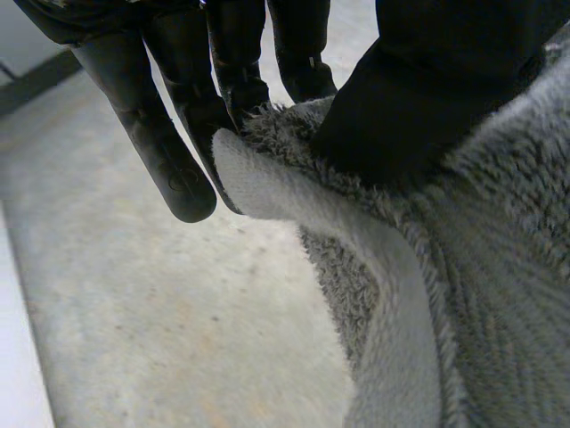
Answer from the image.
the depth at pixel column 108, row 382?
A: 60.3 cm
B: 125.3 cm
A

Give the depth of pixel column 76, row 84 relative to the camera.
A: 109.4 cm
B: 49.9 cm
A

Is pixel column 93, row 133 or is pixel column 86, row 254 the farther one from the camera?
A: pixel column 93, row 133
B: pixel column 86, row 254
A

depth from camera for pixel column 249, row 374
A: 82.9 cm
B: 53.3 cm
B

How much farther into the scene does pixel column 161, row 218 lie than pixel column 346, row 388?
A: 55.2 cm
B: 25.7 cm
B

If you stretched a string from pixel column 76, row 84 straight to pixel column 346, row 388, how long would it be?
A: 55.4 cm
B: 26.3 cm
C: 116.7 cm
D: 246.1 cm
C

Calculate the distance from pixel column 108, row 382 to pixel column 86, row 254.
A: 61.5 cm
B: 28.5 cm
B

